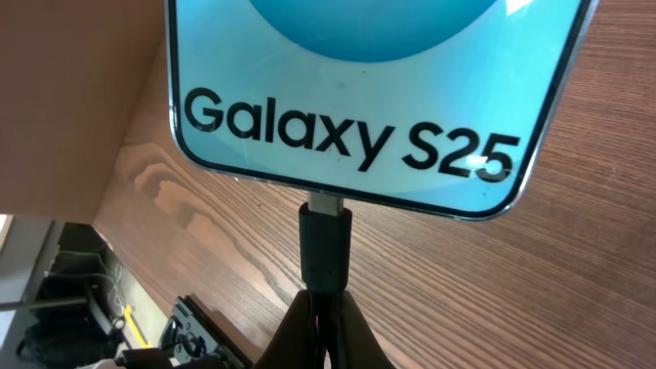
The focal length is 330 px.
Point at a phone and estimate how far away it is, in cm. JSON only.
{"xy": [370, 100], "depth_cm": 6.0}
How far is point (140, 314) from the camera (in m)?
1.819
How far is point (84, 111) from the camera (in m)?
0.678
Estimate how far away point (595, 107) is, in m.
0.282
